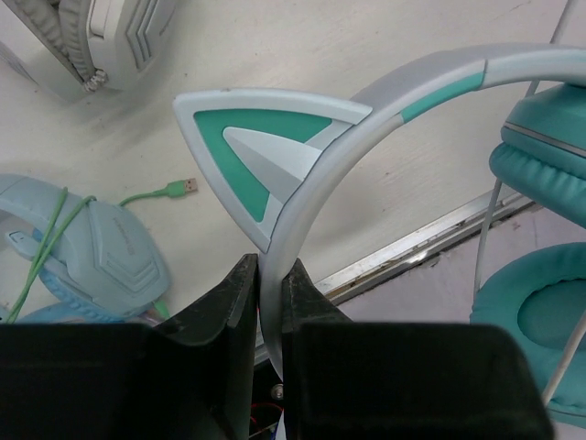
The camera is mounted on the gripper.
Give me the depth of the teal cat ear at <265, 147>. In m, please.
0.106 m.
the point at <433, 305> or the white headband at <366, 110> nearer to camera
The white headband at <366, 110>.
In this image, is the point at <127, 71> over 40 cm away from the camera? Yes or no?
No.
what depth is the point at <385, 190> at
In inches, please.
14.7 in.
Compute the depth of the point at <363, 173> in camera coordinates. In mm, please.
368 mm.
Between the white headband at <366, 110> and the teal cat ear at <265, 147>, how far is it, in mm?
30 mm.
